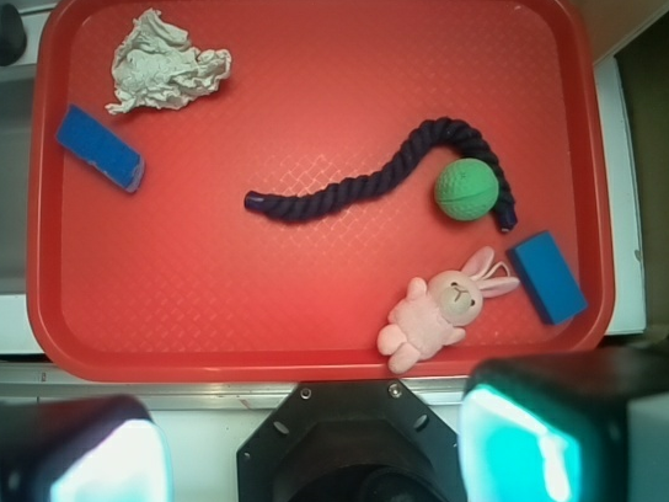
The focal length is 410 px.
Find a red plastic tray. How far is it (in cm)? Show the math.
Position in the image: (314, 345)
Opposite edges: (31, 179), (604, 179)
Size in the image = 604 - 31 = 573 px
Real size ≈ 41.2 cm
Depth = focal length × real size / size in the image = 410 × 41.2 / 573 = 29.5 cm
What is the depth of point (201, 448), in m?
0.285
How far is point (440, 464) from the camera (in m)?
0.276
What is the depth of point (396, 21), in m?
0.300
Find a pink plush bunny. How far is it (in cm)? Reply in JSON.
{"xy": [443, 309], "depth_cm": 26.0}
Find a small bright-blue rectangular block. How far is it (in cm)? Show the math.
Position in the image: (547, 276)
Opposite edges: (526, 239), (569, 319)
Size in the image = √((569 - 526)² + (319 - 239)²) = 91 px
Real size ≈ 6.5 cm
Depth = focal length × real size / size in the image = 410 × 6.5 / 91 = 29.3 cm
